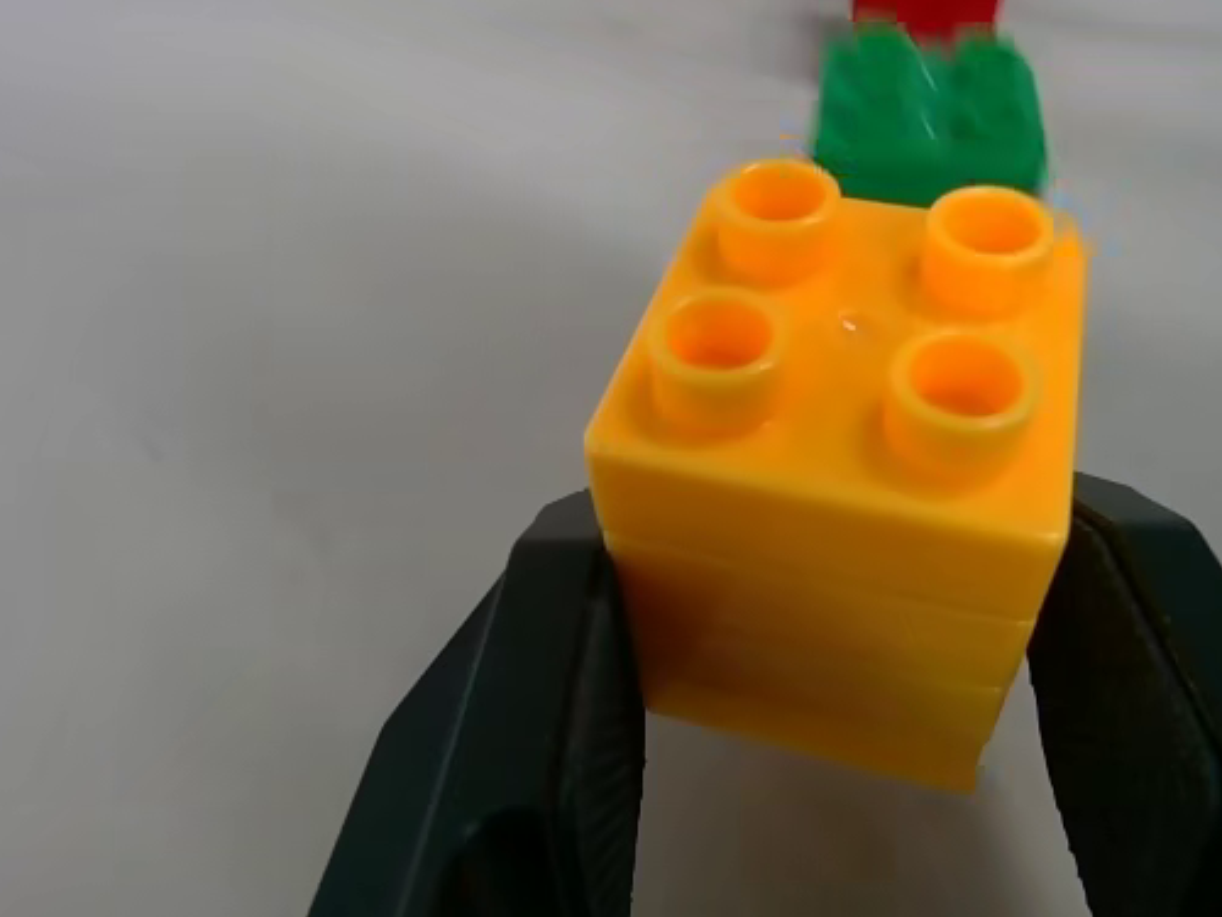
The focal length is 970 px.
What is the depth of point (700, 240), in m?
0.086
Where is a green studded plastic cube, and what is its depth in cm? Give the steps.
Location: (917, 121)
Endpoints: (819, 106), (1043, 129)
Apparent size = sqrt((1043 - 819)^2 + (129 - 106)^2) = 225 px
Physical size: about 3.3 cm
Depth = focal length * physical size / apparent size = 970 * 3.3 / 225 = 14.2 cm
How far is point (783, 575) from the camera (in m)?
0.074
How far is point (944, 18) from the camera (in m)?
0.204
